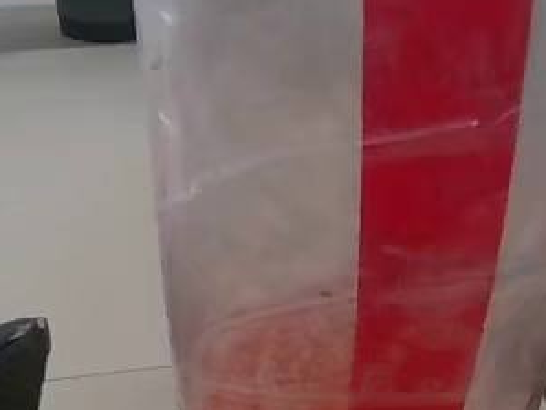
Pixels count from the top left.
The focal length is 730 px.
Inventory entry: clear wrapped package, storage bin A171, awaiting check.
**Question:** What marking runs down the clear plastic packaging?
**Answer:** A wide red stripe

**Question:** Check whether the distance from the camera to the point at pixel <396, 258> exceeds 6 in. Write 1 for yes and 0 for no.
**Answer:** 0

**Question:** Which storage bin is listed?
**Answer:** The listed storage bin is A171.

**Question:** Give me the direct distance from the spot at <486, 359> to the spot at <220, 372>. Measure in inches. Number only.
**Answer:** 1

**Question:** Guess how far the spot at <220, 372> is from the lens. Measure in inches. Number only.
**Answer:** 3

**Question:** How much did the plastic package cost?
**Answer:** The photo doesn't show a price, so I can't tell what it cost.

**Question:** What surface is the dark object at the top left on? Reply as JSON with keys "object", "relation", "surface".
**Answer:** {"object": "dark object", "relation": "on", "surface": "pale floor"}

